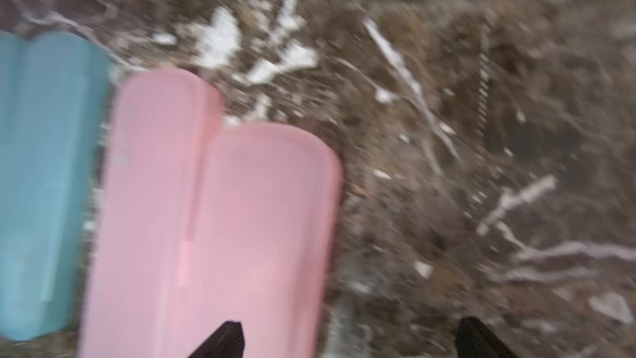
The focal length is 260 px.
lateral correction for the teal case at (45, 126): Left
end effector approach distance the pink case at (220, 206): 5.5 centimeters
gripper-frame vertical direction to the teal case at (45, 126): Up
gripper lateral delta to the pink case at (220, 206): 6.7 centimeters left
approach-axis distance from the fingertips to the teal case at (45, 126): 13.1 centimeters
